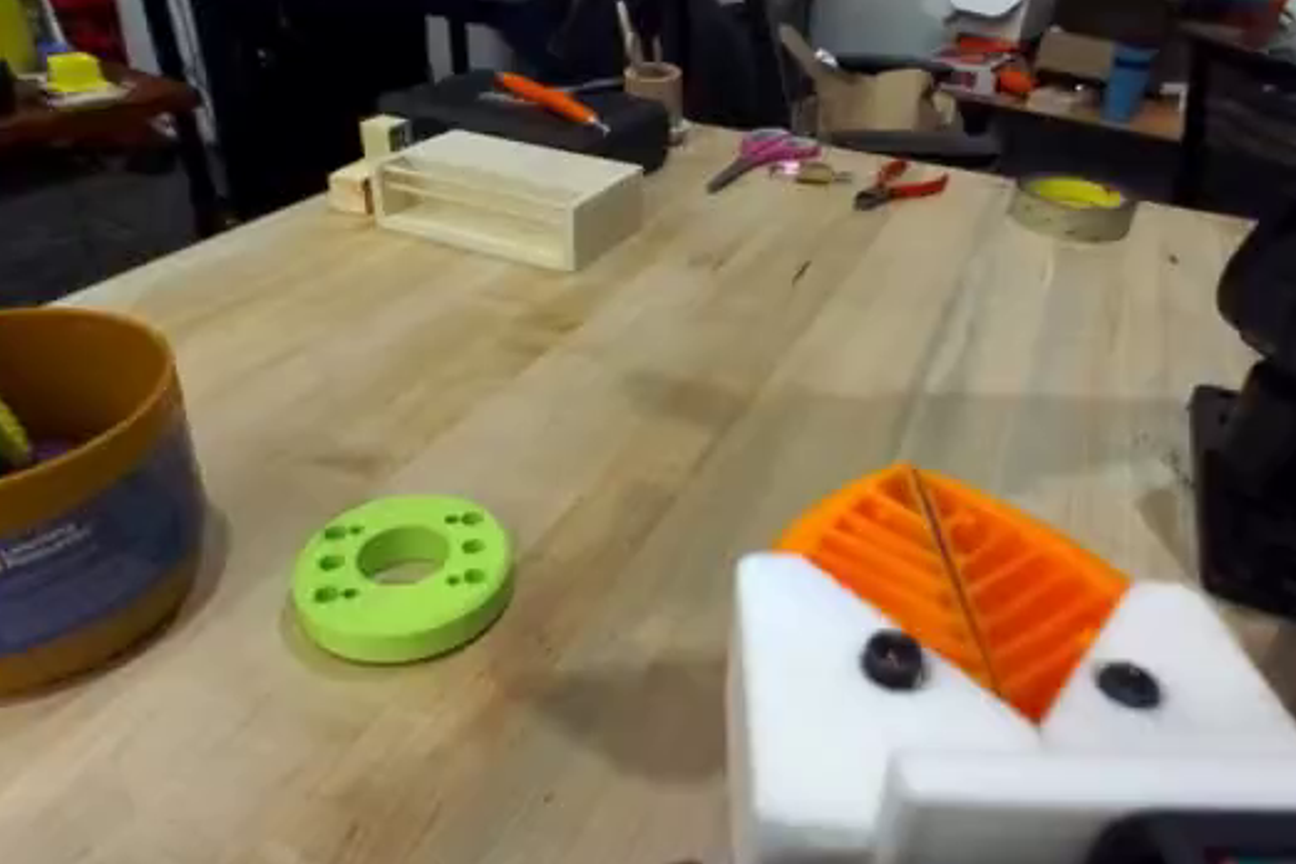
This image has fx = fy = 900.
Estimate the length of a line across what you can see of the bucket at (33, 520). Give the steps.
True size ≈ 15.4 cm
Edge pixels: (58, 309), (58, 679)
Apparent size = 679 - 309 = 370 px
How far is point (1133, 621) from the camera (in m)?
0.121
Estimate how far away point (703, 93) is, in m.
1.633
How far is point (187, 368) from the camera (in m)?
0.532
